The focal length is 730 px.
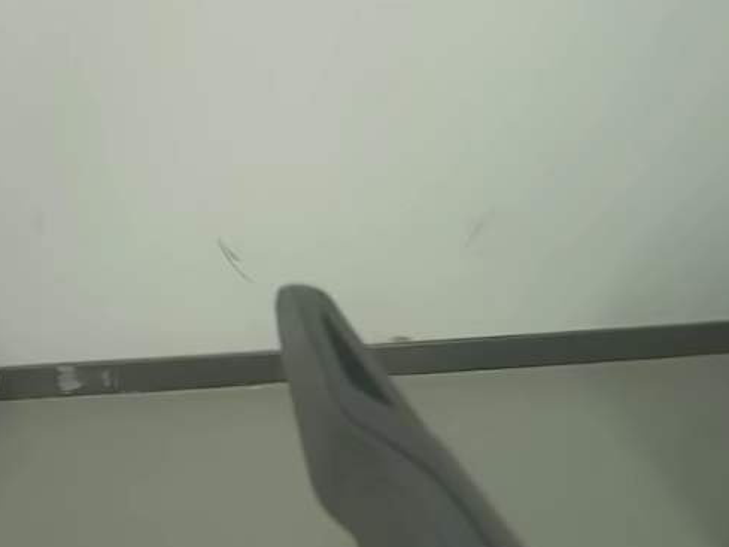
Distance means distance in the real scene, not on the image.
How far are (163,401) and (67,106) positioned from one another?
0.362m

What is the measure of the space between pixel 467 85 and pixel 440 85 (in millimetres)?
26

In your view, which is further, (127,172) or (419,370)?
(419,370)

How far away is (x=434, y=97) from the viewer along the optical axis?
73.5 cm

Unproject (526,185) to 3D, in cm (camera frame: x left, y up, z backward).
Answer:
(-15.9, 9.2, -81.3)

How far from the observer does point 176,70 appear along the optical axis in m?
0.654

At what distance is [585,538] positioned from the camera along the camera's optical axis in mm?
747

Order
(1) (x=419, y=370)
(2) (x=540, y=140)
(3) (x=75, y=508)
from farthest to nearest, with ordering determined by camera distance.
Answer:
(1) (x=419, y=370) → (2) (x=540, y=140) → (3) (x=75, y=508)

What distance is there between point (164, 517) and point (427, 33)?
20.46 inches

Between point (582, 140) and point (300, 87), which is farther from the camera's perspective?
point (582, 140)

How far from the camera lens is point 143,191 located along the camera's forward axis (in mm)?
711

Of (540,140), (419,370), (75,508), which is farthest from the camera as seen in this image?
(419,370)

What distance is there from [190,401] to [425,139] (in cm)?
38.7

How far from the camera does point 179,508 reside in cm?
70.7

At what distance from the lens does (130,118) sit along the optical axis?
66.6 cm

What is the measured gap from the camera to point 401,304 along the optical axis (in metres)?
0.857

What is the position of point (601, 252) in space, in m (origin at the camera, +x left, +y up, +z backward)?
(-0.244, 0.025, -0.881)

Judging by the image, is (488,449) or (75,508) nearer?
(75,508)

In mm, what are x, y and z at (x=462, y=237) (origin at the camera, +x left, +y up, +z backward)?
(-98, 39, -830)

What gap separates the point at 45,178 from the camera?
0.674 metres

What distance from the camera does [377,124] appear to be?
2.413 feet

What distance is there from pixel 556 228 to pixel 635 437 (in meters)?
0.226

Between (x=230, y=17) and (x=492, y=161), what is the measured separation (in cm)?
30.6
